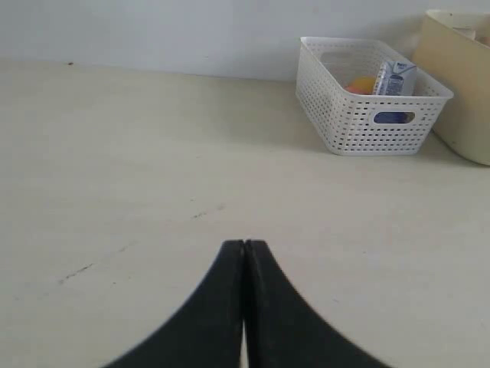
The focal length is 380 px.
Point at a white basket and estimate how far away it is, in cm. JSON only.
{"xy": [341, 114], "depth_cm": 46.0}
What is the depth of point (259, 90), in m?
0.635
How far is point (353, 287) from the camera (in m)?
0.321
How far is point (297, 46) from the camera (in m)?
0.638
